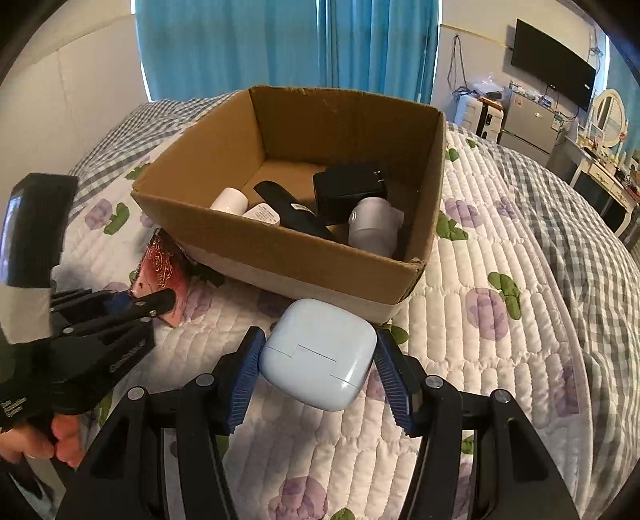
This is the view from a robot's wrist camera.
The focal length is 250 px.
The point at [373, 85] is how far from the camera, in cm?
156.6 centimeters
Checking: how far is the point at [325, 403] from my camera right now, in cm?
8.8 centimeters
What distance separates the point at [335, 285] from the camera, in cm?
13.9 centimeters
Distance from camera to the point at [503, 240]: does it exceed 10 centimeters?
yep
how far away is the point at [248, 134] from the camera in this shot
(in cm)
25.3 centimeters
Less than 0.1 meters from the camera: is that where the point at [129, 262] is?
nope
